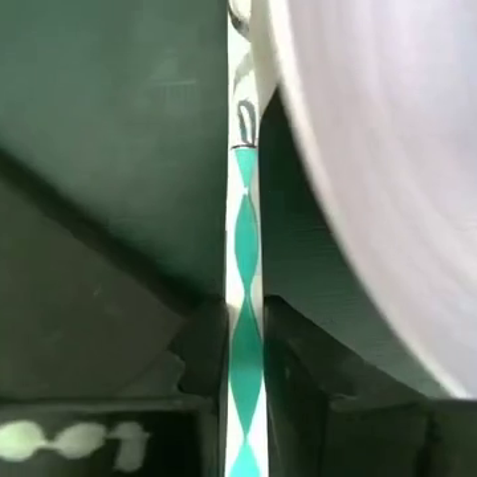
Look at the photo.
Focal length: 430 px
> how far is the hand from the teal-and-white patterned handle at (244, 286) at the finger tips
1.9 cm
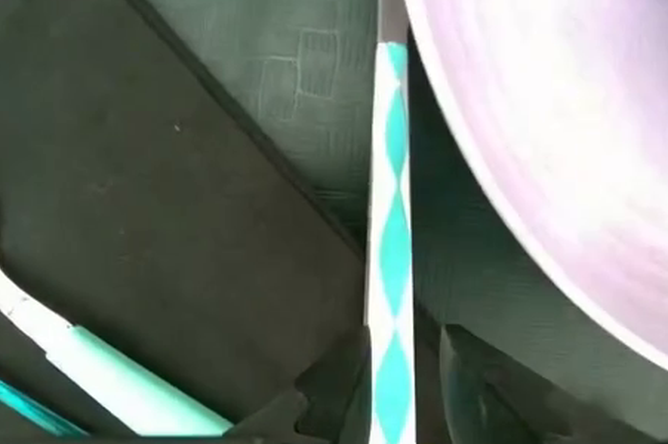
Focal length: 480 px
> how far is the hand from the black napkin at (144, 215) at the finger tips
8.0 cm
